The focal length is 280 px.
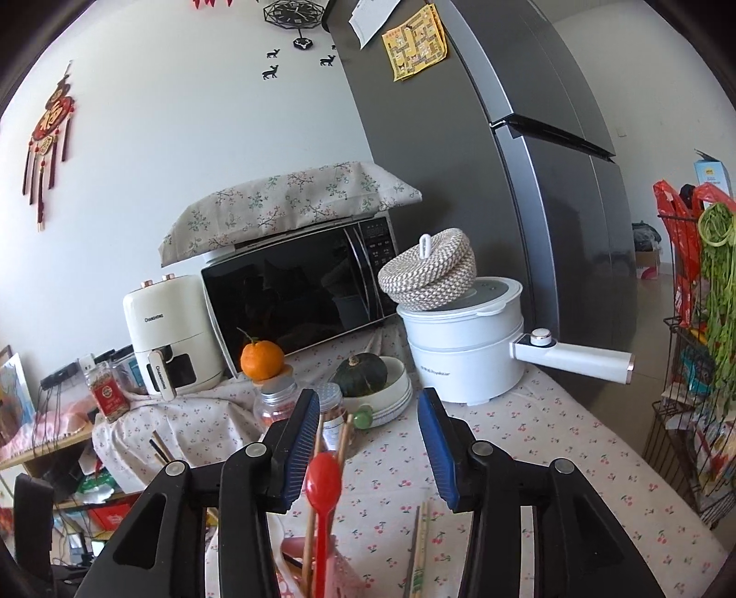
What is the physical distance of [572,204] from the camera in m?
0.49

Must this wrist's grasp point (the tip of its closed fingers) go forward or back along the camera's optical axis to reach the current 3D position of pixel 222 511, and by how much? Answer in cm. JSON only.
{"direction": "back", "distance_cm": 7.9}

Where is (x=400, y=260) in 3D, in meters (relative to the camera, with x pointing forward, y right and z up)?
(0.507, 0.055, 0.116)

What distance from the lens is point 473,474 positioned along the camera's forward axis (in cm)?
7.0

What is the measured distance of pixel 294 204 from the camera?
55.1 centimetres

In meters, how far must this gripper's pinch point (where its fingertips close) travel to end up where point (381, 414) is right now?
0.35

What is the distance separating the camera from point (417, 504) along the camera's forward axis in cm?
30.3

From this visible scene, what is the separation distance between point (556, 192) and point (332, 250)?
0.52 meters

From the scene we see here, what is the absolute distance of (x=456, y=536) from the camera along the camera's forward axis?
239 millimetres

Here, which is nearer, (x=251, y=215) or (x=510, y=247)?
(x=251, y=215)

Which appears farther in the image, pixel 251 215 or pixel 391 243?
pixel 391 243

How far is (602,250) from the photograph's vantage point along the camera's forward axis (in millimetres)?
589

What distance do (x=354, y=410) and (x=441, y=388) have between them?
0.15 m

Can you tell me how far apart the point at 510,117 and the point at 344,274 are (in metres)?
0.52

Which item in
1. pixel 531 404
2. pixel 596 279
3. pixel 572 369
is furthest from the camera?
pixel 596 279

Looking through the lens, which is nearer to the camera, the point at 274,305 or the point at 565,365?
the point at 565,365

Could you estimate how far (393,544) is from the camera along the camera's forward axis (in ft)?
0.82

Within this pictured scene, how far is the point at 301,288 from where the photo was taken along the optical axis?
60.7 cm

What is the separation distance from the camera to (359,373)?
1.617 ft

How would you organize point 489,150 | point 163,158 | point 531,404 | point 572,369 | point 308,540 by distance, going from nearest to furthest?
point 308,540
point 572,369
point 531,404
point 489,150
point 163,158

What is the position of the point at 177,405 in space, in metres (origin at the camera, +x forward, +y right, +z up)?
(0.543, -0.460, -0.195)

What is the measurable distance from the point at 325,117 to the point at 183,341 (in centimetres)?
89.4

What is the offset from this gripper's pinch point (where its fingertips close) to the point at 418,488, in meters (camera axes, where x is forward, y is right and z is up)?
(0.199, 0.063, -0.183)

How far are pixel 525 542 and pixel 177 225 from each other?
0.73m

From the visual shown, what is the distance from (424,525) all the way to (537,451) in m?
0.18

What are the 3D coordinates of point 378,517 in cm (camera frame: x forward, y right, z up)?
(29.6, 1.1, -24.3)

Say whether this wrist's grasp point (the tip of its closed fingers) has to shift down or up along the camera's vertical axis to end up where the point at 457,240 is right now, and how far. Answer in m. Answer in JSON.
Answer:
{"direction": "up", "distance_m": 0.164}
